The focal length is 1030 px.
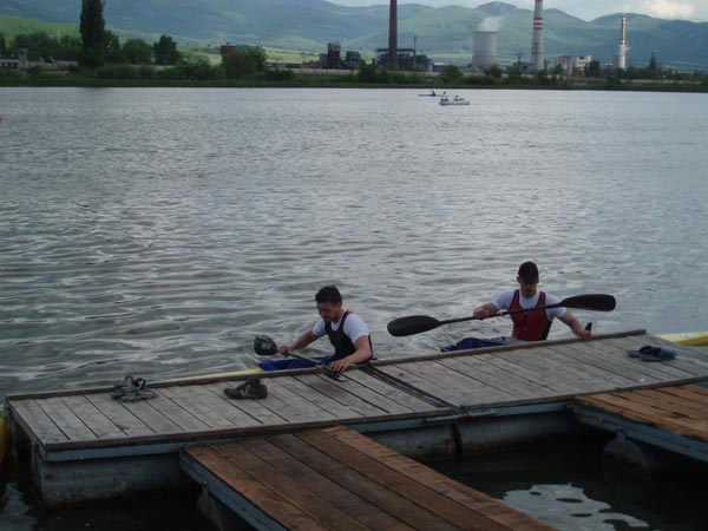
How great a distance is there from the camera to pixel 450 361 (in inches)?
432

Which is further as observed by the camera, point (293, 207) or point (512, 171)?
point (512, 171)

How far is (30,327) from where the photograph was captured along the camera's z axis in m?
14.7

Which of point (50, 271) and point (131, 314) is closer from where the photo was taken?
point (131, 314)

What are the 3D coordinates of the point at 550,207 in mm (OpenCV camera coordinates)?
(5545, -1648, 28984)

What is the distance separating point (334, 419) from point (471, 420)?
4.48 feet

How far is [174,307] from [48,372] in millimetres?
3494

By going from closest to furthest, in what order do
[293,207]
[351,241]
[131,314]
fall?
1. [131,314]
2. [351,241]
3. [293,207]

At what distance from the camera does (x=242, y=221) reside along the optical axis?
24734 millimetres

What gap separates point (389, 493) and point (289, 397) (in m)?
2.16

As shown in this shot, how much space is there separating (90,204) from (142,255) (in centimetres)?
806

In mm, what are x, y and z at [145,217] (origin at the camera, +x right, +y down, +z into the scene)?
(-5105, -1171, 25172)

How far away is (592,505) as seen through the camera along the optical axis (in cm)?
909

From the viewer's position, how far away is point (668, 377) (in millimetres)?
10547

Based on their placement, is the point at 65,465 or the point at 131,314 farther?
the point at 131,314

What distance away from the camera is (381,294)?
56.4 feet

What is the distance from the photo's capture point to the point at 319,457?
8.28m

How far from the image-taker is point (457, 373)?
1057cm

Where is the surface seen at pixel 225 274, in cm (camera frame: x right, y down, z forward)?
(-231, 16, 1853)

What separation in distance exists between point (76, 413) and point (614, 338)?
6.27 m

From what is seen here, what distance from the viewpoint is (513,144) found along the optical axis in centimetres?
5559

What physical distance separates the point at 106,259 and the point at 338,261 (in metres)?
4.44

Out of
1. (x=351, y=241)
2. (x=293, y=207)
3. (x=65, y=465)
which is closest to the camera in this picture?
(x=65, y=465)
